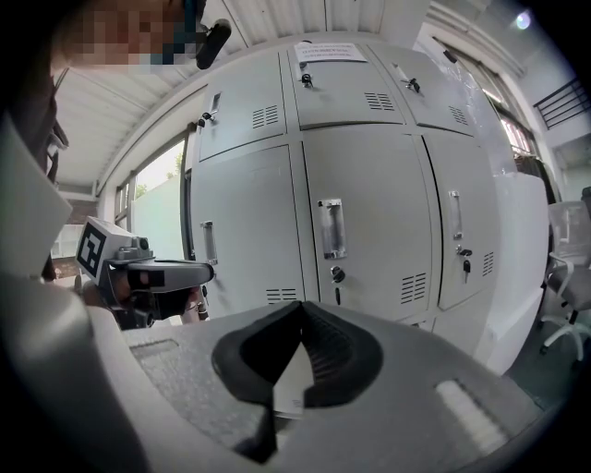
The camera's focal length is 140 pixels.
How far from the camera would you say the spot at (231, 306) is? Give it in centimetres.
approx. 31.5 cm
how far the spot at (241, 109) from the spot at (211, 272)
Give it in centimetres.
approx. 43.4 cm
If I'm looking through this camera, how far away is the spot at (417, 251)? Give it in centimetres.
approx. 23.7 cm
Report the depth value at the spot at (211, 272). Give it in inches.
approx. 6.2 in
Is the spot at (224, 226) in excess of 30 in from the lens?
no
